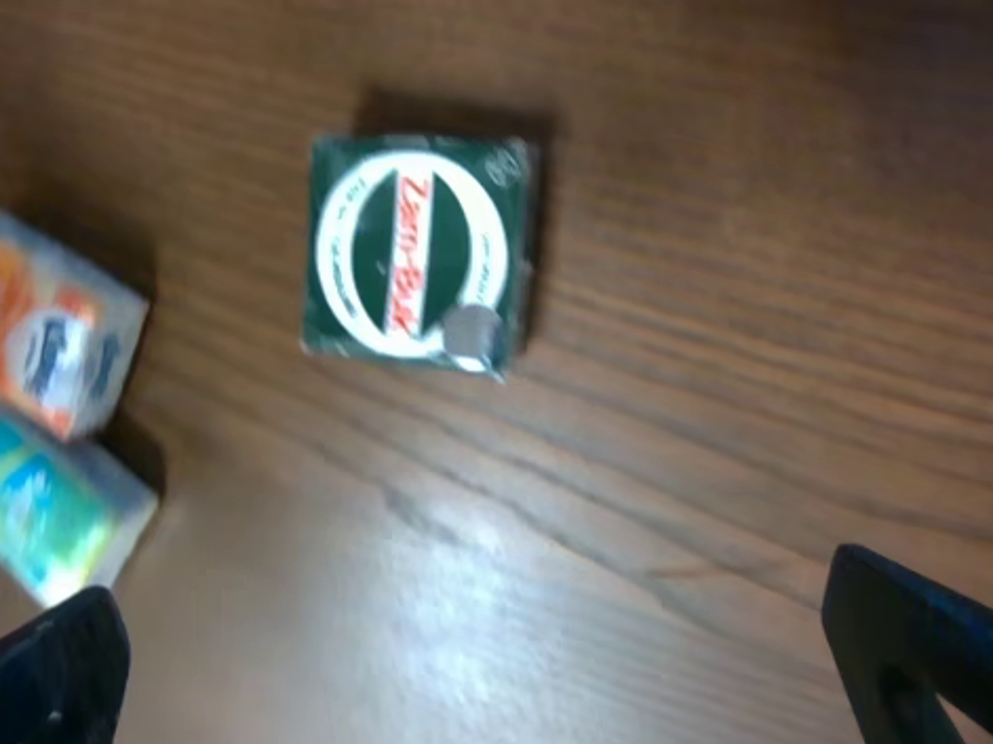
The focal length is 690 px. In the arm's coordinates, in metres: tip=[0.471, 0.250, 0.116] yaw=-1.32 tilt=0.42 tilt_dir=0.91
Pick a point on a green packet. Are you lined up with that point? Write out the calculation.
Green packet: at (34, 496)
Where the gripper would land: (558, 451)
Error right in the picture: about -0.175 m
Error up in the picture: about -0.021 m
Picture right, in the arm's axes = (cos(yaw), sin(yaw)) = (cos(-1.32), sin(-1.32)) = (0.248, -0.969)
Picture up, in the arm's axes = (-sin(yaw), cos(yaw)) = (0.969, 0.248)
Move = error right * picture right + error up * picture up = -0.175 * (0.248, -0.969) + (-0.021) * (0.969, 0.248) = (-0.064, 0.164) m
New position = tip + move = (0.471, 0.250) + (-0.064, 0.164) = (0.407, 0.414) m
Length of the move = sqrt((-0.064)^2 + 0.164^2) = 0.176 m
Lined up (within 0.02 m)? 0.176 >= 0.02, so no
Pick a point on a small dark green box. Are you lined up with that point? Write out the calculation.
Small dark green box: at (420, 199)
Where the gripper would land: (558, 451)
Error right in the picture: about -0.036 m
Error up in the picture: about 0.073 m
Picture right, in the arm's axes = (cos(yaw), sin(yaw)) = (cos(-1.32), sin(-1.32)) = (0.248, -0.969)
Picture up, in the arm's axes = (-sin(yaw), cos(yaw)) = (0.969, 0.248)
Move = error right * picture right + error up * picture up = -0.036 * (0.248, -0.969) + 0.073 * (0.969, 0.248) = (0.062, 0.053) m
New position = tip + move = (0.471, 0.250) + (0.062, 0.053) = (0.533, 0.303) m
Length of the move = sqrt(0.062^2 + 0.053^2) = 0.082 m
Lined up (within 0.02 m)? 0.082 >= 0.02, so no
